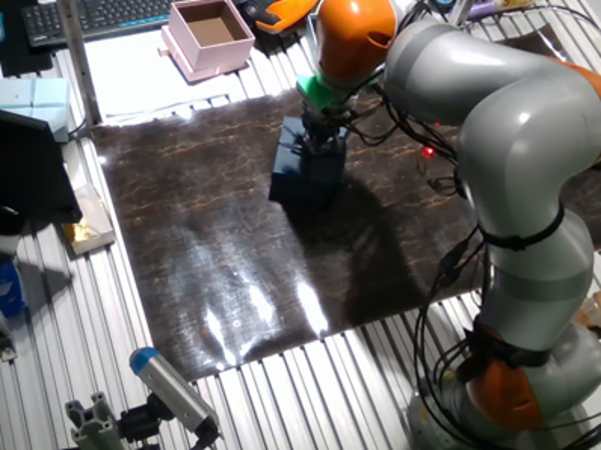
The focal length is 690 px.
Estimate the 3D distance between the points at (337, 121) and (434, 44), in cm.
39.9
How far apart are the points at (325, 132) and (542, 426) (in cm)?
67.8
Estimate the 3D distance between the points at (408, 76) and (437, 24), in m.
0.09
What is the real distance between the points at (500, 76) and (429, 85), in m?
0.09
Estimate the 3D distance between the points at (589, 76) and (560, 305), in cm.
29.2
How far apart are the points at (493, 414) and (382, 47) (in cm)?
57.6
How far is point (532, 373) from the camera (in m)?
0.92
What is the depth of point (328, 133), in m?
1.36
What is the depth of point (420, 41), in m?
0.94
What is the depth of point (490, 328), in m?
0.95
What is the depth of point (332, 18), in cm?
106.4
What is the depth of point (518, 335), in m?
0.92
